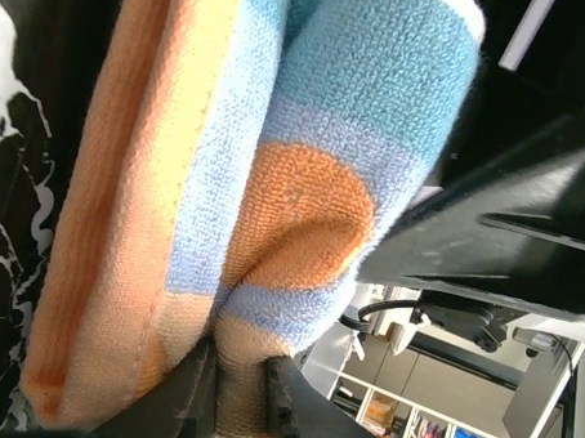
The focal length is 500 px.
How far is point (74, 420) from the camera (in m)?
0.107
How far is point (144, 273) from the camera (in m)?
0.101
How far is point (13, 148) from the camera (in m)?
0.080
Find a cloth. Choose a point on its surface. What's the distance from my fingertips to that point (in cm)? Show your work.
Where the fingertips would meet: pixel (241, 353), depth ≈ 14.9 cm
Cloth: pixel (255, 151), depth ≈ 11.0 cm
Forward = object depth − fingertip depth = 11.0 − 14.9 = -3.9 cm
Right of the fingertips ≈ 0.4 cm
Down from the fingertips ≈ -4.9 cm
Distance = √(forward² + right² + down²) = √((-3.9)² + 0.4² + (-4.9)²) = 6.3 cm
